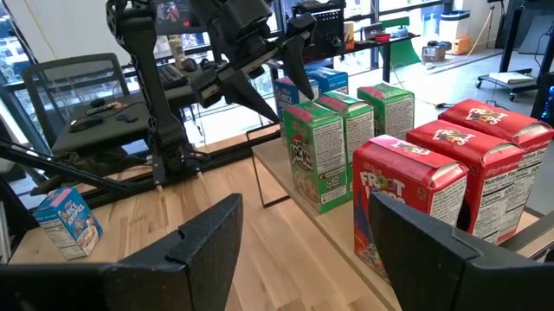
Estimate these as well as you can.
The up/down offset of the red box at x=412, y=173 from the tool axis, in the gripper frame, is 0.9 in down.
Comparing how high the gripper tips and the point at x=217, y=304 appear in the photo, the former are higher.
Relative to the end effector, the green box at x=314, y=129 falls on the right.
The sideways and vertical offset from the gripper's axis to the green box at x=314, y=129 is 0.9 in to the right and 0.9 in down.
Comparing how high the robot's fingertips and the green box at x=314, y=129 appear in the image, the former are lower.
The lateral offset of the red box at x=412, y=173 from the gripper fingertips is 3.1 in to the right.
